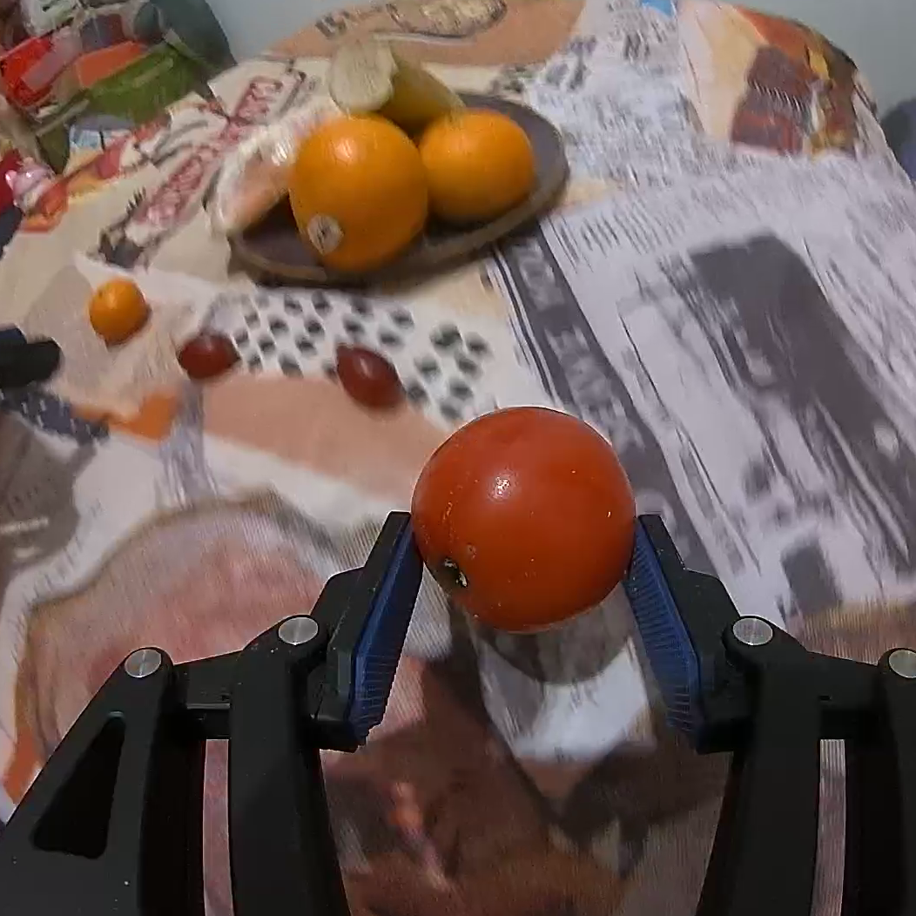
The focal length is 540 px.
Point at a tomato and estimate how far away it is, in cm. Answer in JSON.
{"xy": [525, 519], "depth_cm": 9.5}
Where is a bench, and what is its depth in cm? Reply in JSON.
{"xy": [798, 310], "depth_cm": 21.1}
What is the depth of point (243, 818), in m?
0.040
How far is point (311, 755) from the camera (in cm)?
5.3
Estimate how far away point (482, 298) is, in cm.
22.4
